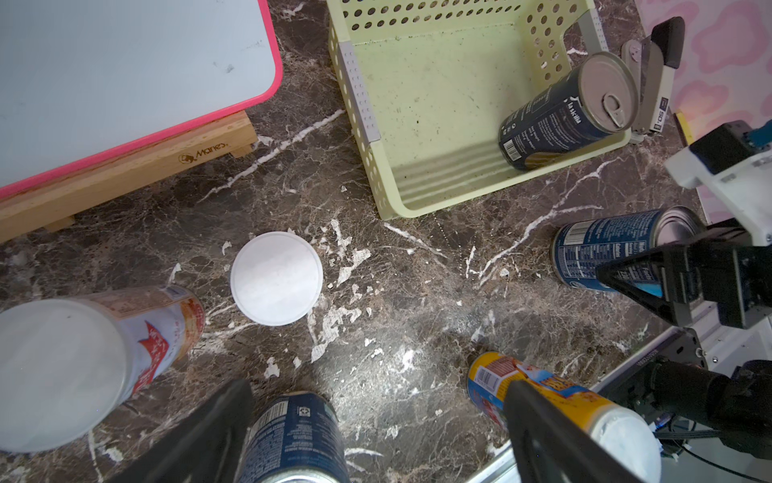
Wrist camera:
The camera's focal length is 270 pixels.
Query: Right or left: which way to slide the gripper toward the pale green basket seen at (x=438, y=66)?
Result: Easy: right.
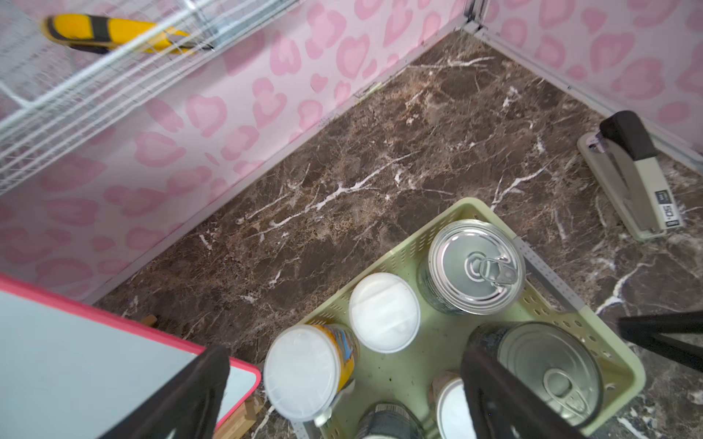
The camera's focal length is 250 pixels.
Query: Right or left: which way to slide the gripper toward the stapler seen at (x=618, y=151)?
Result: Easy: right.
